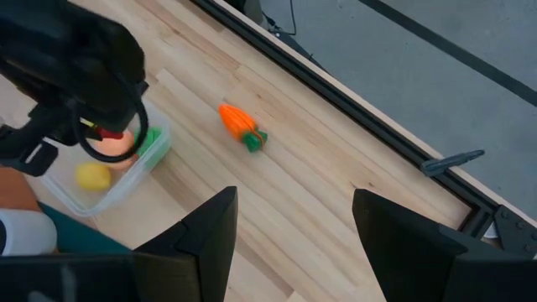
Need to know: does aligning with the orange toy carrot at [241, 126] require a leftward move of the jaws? yes
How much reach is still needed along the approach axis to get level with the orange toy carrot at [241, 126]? about 29.7 centimeters
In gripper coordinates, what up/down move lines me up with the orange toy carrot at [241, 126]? down by 4.9 centimeters
